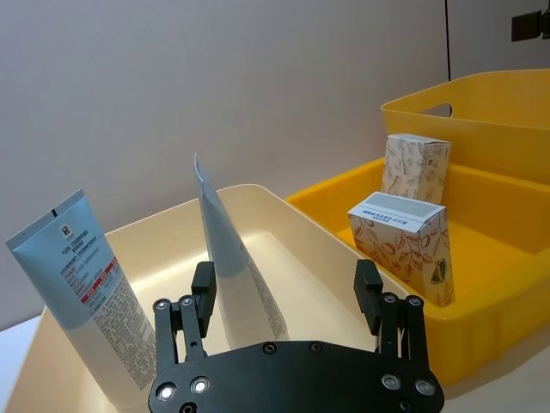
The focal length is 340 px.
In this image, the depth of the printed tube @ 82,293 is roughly 20.4 centimetres.
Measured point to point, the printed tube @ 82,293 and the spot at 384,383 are 17.9 centimetres apart.
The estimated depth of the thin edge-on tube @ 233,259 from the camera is 20.8 centimetres.
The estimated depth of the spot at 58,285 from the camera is 19.1 centimetres.
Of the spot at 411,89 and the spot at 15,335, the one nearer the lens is the spot at 15,335.
